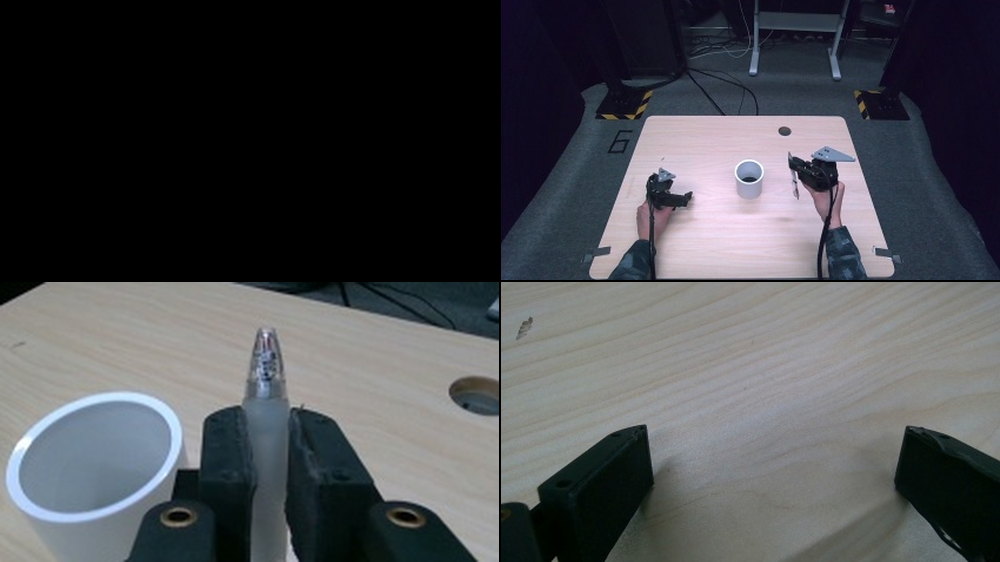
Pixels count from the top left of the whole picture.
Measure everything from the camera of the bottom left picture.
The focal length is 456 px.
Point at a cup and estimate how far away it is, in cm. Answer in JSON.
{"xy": [96, 479], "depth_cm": 27.2}
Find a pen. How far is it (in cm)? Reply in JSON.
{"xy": [266, 458], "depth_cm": 9.3}
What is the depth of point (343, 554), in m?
0.08
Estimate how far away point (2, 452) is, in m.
0.37
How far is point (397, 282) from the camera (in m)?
1.81
